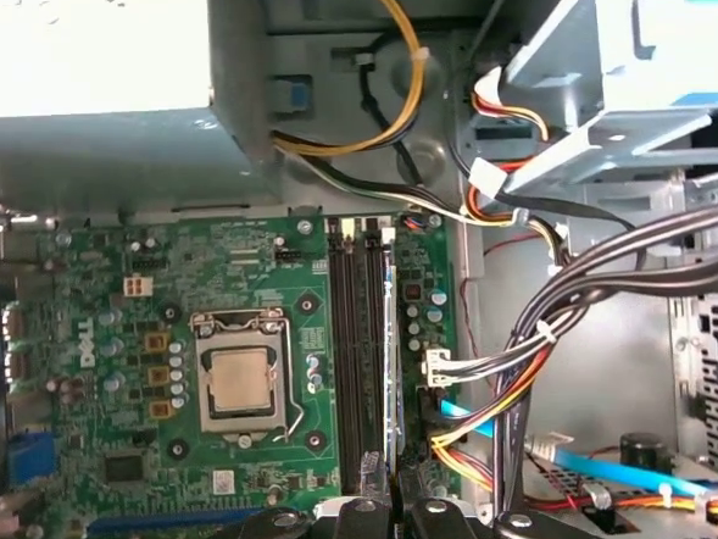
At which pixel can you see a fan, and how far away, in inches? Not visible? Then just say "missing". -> missing
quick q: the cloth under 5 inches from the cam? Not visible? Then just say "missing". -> missing
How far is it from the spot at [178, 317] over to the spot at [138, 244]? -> 1.8 inches
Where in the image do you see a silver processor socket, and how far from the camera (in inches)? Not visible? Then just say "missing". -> [243, 388], 10.2 inches
